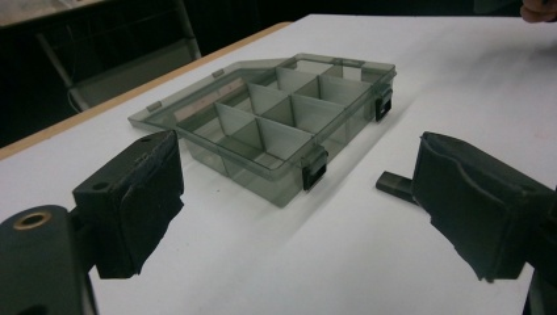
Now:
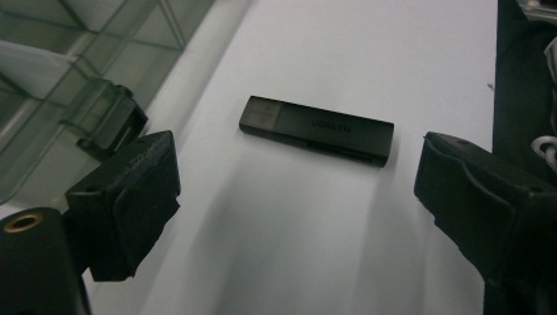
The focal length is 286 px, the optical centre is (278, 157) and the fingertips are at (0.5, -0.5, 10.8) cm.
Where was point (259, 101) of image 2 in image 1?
[389, 174]
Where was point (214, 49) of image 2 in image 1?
[364, 147]
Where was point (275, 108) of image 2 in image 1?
[398, 179]
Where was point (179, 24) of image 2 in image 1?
[349, 131]
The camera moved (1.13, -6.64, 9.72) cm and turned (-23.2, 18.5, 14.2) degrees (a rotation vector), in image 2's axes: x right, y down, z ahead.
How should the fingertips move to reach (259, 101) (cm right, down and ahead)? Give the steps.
Same point in image 1: (389, 174)
Lens distortion: small
Without the rotation = (389, 174) rotated by (23.2, -18.5, -14.2) degrees = (282, 40)
Disparity in y = 40 − 101 = -61 px
Pixels from centre = 40 − 157 = -117 px
Depth = (focal length × move down − pixels from centre × move ahead) ÷ disparity = (286 × (-6.64) − (-117) × 9.72) ÷ (-61) = (-1899.04 − (-1137.24)) ÷ (-61) = -761.8 ÷ (-61) = 12.5 cm
Right of the camera = (x − centre x) × depth ÷ focal length = (259 − 278) × 12.5 ÷ 286 = -0.8 cm
Down from the camera = (y − centre y) × depth ÷ focal length = (101 − 157) × 12.5 ÷ 286 = -2.4 cm
From the fingertips = (right, down, depth) − fingertips = (-0.8, -2.4, 12.5) − (0.5, -0.5, 10.8) = (-1.3, -1.9, 1.7) cm
Between the fingers? no
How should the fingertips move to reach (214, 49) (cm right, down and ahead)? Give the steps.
Same point in image 1: (364, 147)
Lens distortion: small
Without the rotation = (364, 147) rotated by (23.2, -18.5, -14.2) degrees = (252, 14)
Disparity in x = 252 − 214 = 38 px
Pixels from centre = 252 − 278 = -26 px
Depth = (focal length × move right − pixels from centre × move ahead) ÷ disparity = (286 × 1.13 − (-26) × 9.72) ÷ 38 = (323.18 − (-252.72)) ÷ 38 = 575.9 ÷ 38 = 15.2 cm
Right of the camera = (x − centre x) × depth ÷ focal length = (214 − 278) × 15.2 ÷ 286 = -3.4 cm
Down from the camera = (y − centre y) × depth ÷ focal length = (49 − 157) × 15.2 ÷ 286 = -5.7 cm
From the fingertips = (right, down, depth) − fingertips = (-3.4, -5.7, 15.2) − (0.5, -0.5, 10.8) = (-3.9, -5.2, 4.4) cm
Between the fingers? no
